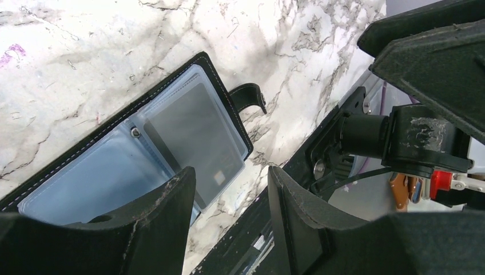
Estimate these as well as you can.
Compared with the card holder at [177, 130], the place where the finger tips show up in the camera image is lower.
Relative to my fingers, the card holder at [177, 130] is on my left.
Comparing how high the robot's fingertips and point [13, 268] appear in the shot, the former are higher.
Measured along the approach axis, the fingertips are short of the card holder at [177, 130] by 3 centimeters.
